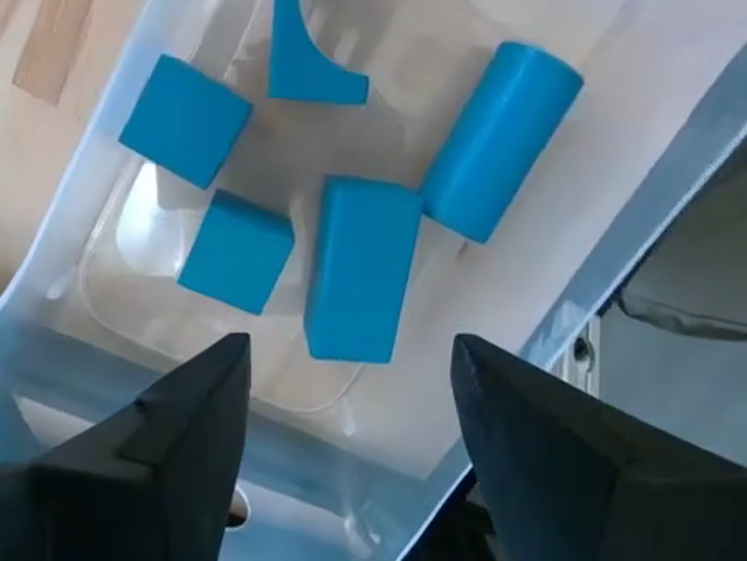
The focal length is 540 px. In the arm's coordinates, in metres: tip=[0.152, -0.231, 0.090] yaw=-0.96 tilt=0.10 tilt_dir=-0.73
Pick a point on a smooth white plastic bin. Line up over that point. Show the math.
Smooth white plastic bin: at (357, 462)
Spot straight below the gripper: (321, 256)
Offset right in the image ~ 0.019 m
Offset up in the image ~ -0.106 m
Image right, in the arm's axes = (cos(yaw), sin(yaw)) = (cos(-0.96), sin(-0.96)) = (0.574, -0.819)
Image up, in the arm's axes = (-sin(yaw), cos(yaw)) = (0.819, 0.574)
Move = offset right * image right + offset up * image up = 0.019 * (0.574, -0.819) + (-0.106) * (0.819, 0.574) = (-0.076, -0.076) m
Goal = tip + move = (0.152, -0.231) + (-0.076, -0.076) = (0.076, -0.307) m
Length of the move = sqrt((-0.076)**2 + (-0.076)**2) = 0.107 m
Lined up before moving (within 0.02 m)? 0.107 >= 0.02, so no
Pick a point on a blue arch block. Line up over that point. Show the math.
Blue arch block: at (309, 78)
Spot straight below the gripper: (321, 256)
Offset right in the image ~ -0.003 m
Offset up in the image ~ 0.056 m
Image right, in the arm's axes = (cos(yaw), sin(yaw)) = (cos(-0.96), sin(-0.96)) = (0.574, -0.819)
Image up, in the arm's axes = (-sin(yaw), cos(yaw)) = (0.819, 0.574)
Move = offset right * image right + offset up * image up = -0.003 * (0.574, -0.819) + 0.056 * (0.819, 0.574) = (0.044, 0.035) m
Goal = tip + move = (0.152, -0.231) + (0.044, 0.035) = (0.196, -0.196) m
Length of the move = sqrt(0.044**2 + 0.035**2) = 0.056 m
Lined up before moving (within 0.02 m)? 0.056 >= 0.02, so no
